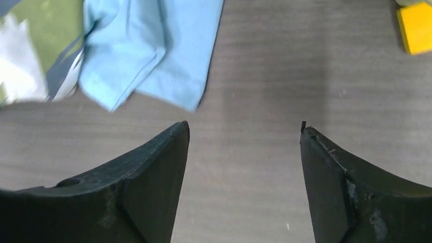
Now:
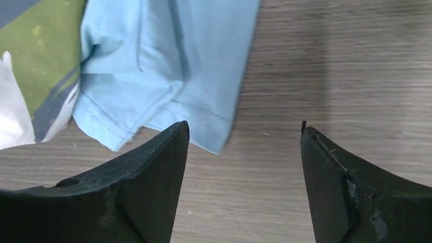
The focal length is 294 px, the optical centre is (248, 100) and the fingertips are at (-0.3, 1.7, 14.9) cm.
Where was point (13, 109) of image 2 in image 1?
[30, 67]
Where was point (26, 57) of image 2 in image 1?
[38, 26]
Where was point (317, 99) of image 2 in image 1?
[274, 64]
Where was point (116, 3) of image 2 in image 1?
out of view
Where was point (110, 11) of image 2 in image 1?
out of view
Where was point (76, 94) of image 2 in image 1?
[80, 61]
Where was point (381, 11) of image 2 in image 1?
out of view
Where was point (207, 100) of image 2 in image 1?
[185, 67]
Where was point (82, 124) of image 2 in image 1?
[86, 87]
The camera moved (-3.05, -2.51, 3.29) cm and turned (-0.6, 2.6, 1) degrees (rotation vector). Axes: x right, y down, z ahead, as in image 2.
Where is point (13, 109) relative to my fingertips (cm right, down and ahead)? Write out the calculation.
Match in image 1: (30, 67)
Lens distortion: small
Corrected for the turn = (30, 67) rotated by (0.6, -2.6, -1) degrees = (8, 67)
Parallax in y = 67 − 109 = -42 px
Pixels from centre = 67 − 100 = -33 px
Depth = (focal length × move down − pixels from centre × move ahead) ÷ parallax = (294 × (-2.51) − (-33) × 3.29) ÷ (-42) = (-737.94 − (-108.57)) ÷ (-42) = -629.37 ÷ (-42) = 15.0 cm
Right of the camera ≈ -12.2 cm
Down from the camera ≈ 0.5 cm
From the fingertips = (right, down, depth) − fingertips = (-12.2, 0.5, 15.0) − (-0.3, 1.7, 14.9) = (-11.9, -1.2, 0.1) cm
Between the fingers? no
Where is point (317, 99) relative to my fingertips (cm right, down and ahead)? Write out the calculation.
Match in image 1: (274, 64)
Lens distortion: small
Corrected for the turn = (274, 64) rotated by (0.6, -2.6, -1) degrees = (260, 61)
Parallax in x = 260 − 317 = -57 px
Pixels from centre = 260 − 248 = 12 px
Depth = (focal length × move right − pixels from centre × move ahead) ÷ parallax = (294 × (-3.05) − 12 × 3.29) ÷ (-57) = (-896.7 − 39.48) ÷ (-57) = -936.18 ÷ (-57) = 16.4 cm
Right of the camera = (x − centre x) × depth ÷ focal length = (317 − 248) × 16.4 ÷ 294 = 3.8 cm
Down from the camera = (y − centre y) × depth ÷ focal length = (99 − 100) × 16.4 ÷ 294 = -0.1 cm
From the fingertips = (right, down, depth) − fingertips = (3.8, -0.1, 16.4) − (-0.3, 1.7, 14.9) = (4.1, -1.8, 1.5) cm
Between the fingers? no
